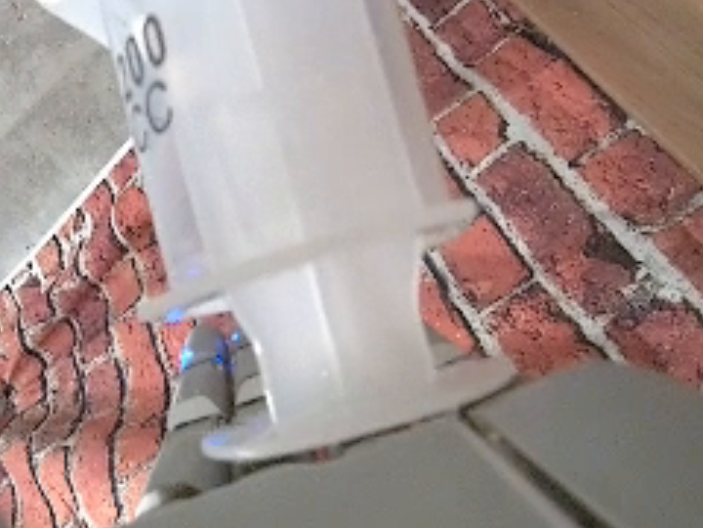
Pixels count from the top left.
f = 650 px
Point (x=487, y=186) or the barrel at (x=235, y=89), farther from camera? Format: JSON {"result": "point (x=487, y=186)"}
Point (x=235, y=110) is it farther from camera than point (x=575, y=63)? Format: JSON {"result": false}
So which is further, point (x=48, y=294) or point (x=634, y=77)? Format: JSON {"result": "point (x=48, y=294)"}
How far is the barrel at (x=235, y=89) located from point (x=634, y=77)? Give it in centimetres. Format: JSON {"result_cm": 60.4}
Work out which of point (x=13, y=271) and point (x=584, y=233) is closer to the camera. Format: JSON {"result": "point (x=584, y=233)"}
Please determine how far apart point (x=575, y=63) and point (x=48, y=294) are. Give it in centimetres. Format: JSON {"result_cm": 72.4}
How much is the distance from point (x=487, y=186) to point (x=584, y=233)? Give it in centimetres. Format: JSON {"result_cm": 10.2}
